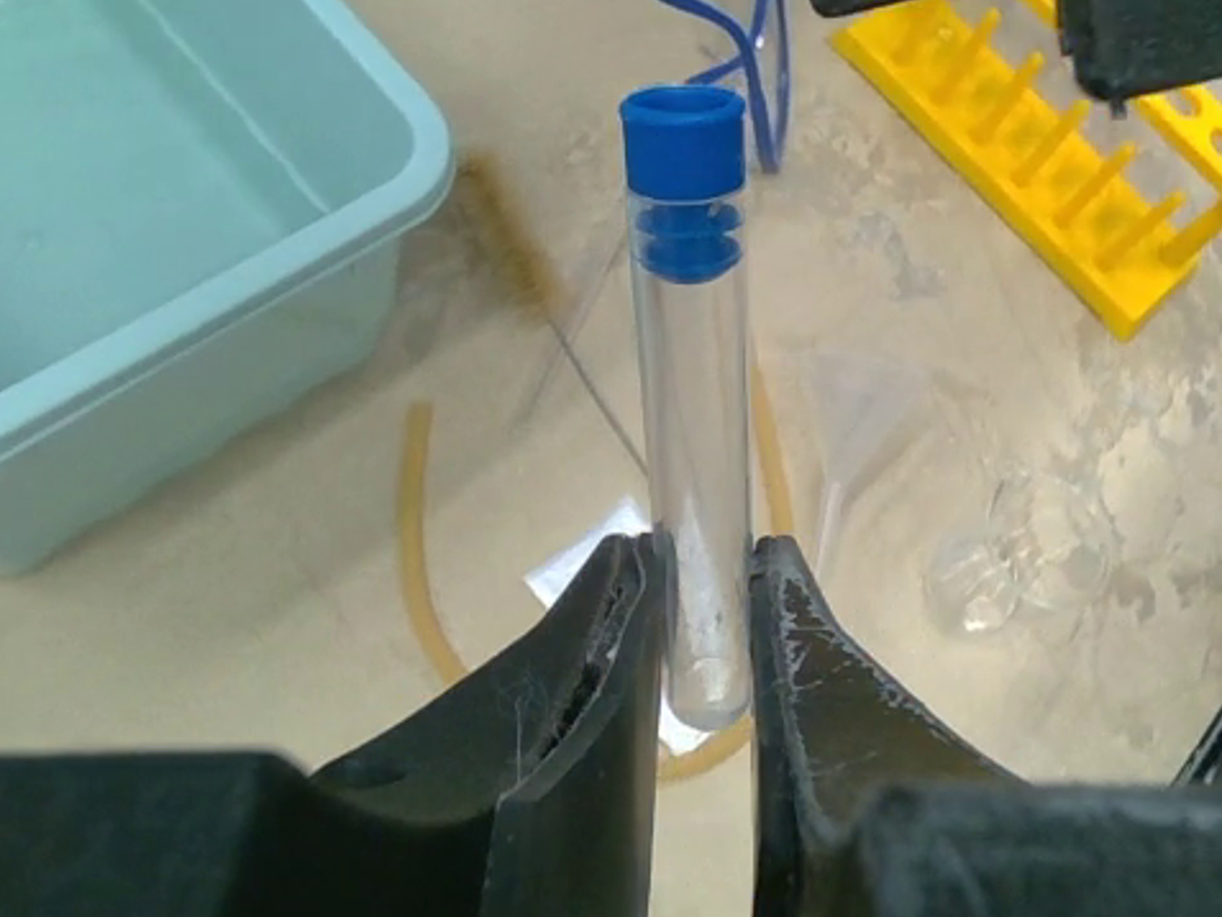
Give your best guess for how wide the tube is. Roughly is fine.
Approximately 1 cm.

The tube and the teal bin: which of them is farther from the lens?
The teal bin.

